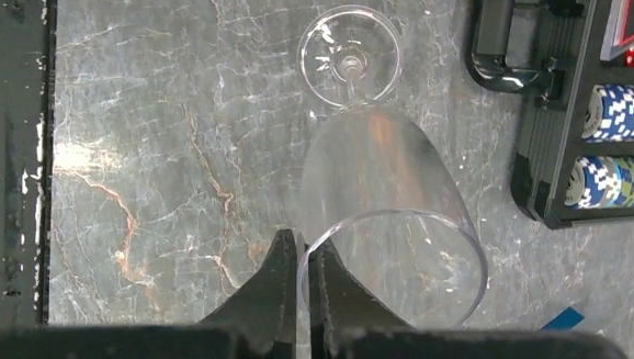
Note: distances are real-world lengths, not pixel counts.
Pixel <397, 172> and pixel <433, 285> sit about 3.8cm from each other.
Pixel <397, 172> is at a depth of 14.3cm.
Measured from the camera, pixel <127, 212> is 31.0cm away.
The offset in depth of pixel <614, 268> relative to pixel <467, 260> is 33.0cm.
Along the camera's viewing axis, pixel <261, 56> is 30.5cm out.
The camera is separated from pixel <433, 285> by 14.9cm.
